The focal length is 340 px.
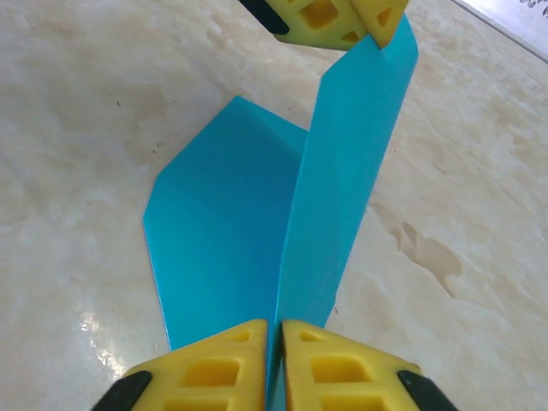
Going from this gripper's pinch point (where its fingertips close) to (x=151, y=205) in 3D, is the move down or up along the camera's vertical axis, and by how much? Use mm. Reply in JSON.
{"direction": "up", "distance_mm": 37}

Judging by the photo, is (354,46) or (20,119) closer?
(354,46)

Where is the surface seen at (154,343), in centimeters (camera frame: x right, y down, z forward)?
(-4.3, 4.9, 12.1)

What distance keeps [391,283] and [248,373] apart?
120 mm

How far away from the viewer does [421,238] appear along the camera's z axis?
0.189 metres

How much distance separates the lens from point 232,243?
150mm

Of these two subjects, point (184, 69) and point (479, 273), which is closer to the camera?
point (479, 273)

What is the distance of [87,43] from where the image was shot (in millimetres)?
206

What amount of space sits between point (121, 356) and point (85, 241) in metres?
0.049

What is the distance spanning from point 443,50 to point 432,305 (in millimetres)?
315

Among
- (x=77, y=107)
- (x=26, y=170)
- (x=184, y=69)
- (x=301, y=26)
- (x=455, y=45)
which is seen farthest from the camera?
(x=455, y=45)

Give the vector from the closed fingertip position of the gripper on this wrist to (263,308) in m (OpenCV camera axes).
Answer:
(-0.005, 0.005, 0.044)

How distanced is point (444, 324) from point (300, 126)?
138 mm

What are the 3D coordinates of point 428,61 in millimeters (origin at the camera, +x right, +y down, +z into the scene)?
(155, -148, 334)

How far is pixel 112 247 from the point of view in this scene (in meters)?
0.137

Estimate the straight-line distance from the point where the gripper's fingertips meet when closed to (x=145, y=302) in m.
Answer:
0.061

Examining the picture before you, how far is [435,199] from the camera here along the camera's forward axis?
21.3cm

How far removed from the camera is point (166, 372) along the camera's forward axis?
0.210 feet

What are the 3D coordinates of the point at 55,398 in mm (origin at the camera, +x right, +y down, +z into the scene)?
(-69, 59, 104)

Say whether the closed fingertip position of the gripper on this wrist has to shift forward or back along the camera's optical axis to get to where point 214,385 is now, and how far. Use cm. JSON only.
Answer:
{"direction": "back", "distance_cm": 2.1}

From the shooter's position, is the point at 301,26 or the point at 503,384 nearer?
the point at 301,26

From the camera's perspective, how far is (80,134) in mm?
165

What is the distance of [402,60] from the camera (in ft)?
0.441

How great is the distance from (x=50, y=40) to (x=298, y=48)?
0.174 metres

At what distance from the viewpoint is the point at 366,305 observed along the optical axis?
0.155 meters

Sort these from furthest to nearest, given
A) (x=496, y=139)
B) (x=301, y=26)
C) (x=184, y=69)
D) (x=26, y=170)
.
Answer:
(x=496, y=139) > (x=184, y=69) > (x=26, y=170) > (x=301, y=26)
